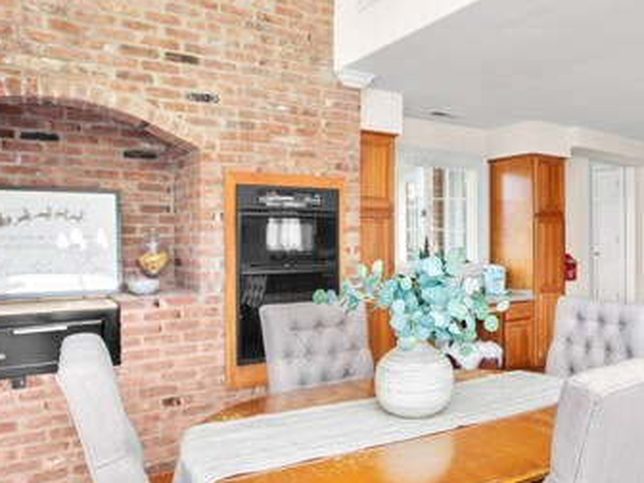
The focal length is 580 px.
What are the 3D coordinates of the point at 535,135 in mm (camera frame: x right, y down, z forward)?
(1994, -996, 5173)

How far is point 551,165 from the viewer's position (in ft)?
17.4

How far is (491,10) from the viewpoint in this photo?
2759 millimetres

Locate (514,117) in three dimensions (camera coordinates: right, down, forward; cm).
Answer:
(175, -112, 506)

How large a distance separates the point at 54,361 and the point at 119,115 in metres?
1.31

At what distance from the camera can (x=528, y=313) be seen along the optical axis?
17.0ft

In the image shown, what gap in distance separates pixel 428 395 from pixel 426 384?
0.04 metres

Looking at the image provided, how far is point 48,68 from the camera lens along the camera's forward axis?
10.5 ft

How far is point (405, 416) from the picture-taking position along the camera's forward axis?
5.94 feet

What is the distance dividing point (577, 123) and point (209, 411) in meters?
4.05

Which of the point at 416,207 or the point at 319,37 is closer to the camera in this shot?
the point at 319,37

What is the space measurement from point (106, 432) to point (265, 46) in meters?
2.81

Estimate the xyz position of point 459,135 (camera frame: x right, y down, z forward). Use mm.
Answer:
(1336, -1029, 5497)

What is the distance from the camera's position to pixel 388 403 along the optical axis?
5.93 ft

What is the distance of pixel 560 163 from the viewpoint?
5375mm

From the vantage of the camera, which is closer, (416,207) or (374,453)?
(374,453)

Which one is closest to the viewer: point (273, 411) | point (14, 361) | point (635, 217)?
point (273, 411)

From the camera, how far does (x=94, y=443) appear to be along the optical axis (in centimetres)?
135

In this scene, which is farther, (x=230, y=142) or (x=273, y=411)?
(x=230, y=142)

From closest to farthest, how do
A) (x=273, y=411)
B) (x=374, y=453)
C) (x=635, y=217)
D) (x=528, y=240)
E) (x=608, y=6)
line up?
(x=374, y=453)
(x=273, y=411)
(x=608, y=6)
(x=528, y=240)
(x=635, y=217)

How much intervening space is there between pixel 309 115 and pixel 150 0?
1049 millimetres

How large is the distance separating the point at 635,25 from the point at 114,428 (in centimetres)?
294

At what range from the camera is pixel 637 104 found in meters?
4.42
